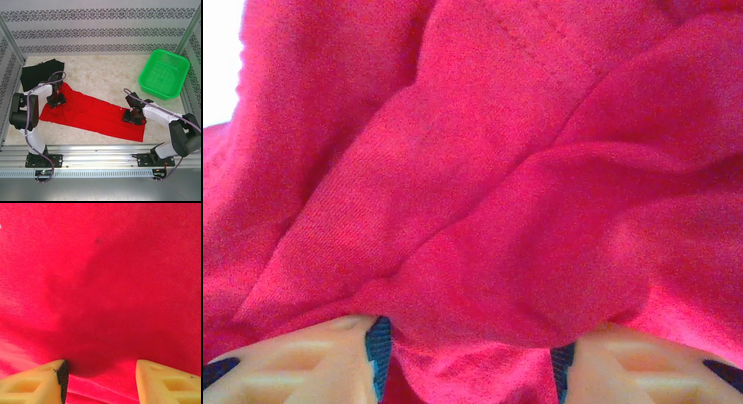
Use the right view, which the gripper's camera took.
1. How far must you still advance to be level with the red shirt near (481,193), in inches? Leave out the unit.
0.4
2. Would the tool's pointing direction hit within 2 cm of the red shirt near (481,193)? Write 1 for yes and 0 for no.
0
